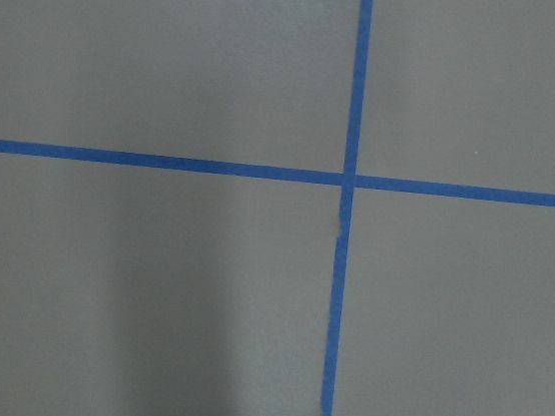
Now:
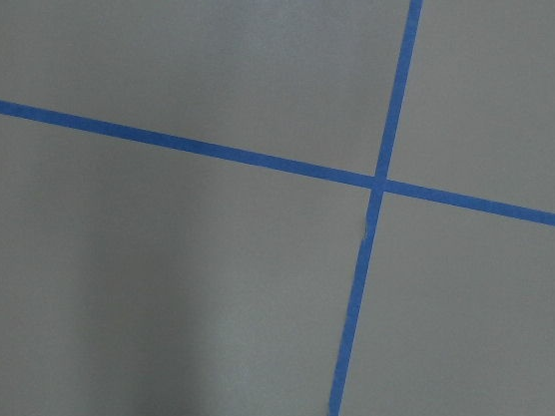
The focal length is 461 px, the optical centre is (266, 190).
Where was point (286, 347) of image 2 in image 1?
[273, 351]
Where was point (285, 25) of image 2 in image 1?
[239, 34]
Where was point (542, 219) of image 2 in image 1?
[522, 199]
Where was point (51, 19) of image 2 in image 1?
[16, 56]
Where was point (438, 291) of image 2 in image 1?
[421, 282]
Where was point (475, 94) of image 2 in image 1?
[438, 79]
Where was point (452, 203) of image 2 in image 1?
[426, 191]
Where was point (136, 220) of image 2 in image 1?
[114, 240]
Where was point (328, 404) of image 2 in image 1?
[320, 404]
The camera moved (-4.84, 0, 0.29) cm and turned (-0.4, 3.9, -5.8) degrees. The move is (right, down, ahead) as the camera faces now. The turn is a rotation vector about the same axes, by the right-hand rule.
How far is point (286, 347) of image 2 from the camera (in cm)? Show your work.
In image 1: (273, 351)
Lens distortion: small
Without the rotation = (273, 351) rotated by (0.4, -3.9, 5.8) degrees = (226, 346)
Shift in x = 226 - 286 = -60 px
Pixels from centre = 226 - 266 = -40 px
Depth = (focal length * move right - pixels from centre * move ahead) / shift = (461 * (-4.84) - (-40) * 0.29) / (-60) = (-2231.24 - (-11.6)) / (-60) = -2219.64 / (-60) = 37.0 cm
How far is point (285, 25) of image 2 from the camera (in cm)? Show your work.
In image 1: (239, 34)
Lens distortion: small
Without the rotation = (239, 34) rotated by (0.4, -3.9, 5.8) degrees = (224, 26)
Shift in x = 224 - 285 = -61 px
Pixels from centre = 224 - 266 = -42 px
Depth = (focal length * move right - pixels from centre * move ahead) / shift = (461 * (-4.84) - (-42) * 0.29) / (-61) = (-2231.24 - (-12.18)) / (-61) = -2219.06 / (-61) = 36.4 cm
